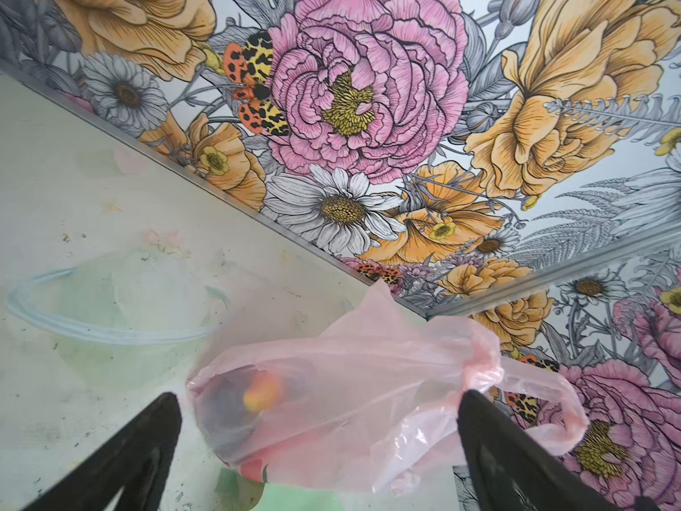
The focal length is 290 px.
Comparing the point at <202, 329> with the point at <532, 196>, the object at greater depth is the point at <532, 196>.
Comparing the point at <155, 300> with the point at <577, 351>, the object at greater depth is the point at <577, 351>.
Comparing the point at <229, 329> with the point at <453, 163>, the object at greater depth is the point at <453, 163>.
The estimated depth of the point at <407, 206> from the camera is 66cm.
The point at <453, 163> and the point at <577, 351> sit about 56cm from each other.
